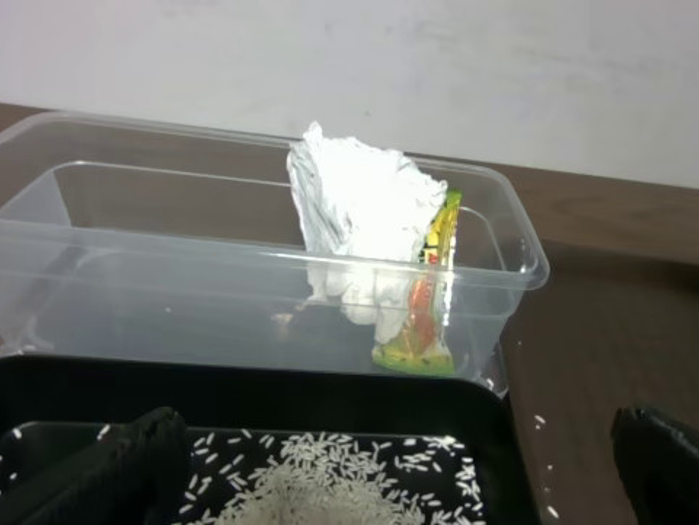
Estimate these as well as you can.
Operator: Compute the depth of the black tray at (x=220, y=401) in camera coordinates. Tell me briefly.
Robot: 26.2 cm.
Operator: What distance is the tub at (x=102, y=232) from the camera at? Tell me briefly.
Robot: I'd say 23.1 cm.
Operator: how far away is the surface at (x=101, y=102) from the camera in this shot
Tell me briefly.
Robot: It's 58.7 cm away.
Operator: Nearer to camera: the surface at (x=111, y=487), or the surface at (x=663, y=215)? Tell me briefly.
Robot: The surface at (x=111, y=487) is the nearer one.
